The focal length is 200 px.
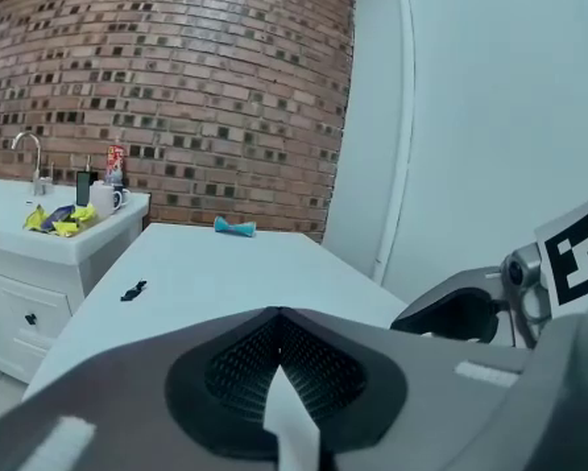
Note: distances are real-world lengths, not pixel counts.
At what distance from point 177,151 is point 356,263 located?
86.0cm

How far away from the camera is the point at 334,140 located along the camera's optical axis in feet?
2.959

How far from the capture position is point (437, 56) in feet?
1.395

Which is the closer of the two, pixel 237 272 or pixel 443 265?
pixel 237 272

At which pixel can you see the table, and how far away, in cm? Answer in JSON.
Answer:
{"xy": [214, 263], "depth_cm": 43.9}

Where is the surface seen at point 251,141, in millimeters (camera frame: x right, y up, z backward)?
(-177, 391, -760)

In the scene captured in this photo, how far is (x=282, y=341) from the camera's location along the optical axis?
0.105 m

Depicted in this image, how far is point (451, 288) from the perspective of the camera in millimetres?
155

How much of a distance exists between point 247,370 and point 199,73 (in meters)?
0.933

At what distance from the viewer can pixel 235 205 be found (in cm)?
82.3

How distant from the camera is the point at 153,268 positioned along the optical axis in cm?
35.0

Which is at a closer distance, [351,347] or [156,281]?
[351,347]

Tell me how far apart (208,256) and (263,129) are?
23.20 inches

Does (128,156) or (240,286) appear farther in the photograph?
(128,156)

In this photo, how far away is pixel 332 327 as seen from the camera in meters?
0.086

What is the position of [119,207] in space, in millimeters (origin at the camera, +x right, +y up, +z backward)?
(-595, 79, -532)

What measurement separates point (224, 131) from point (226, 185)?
22.6 centimetres

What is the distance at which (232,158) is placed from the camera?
75.5cm
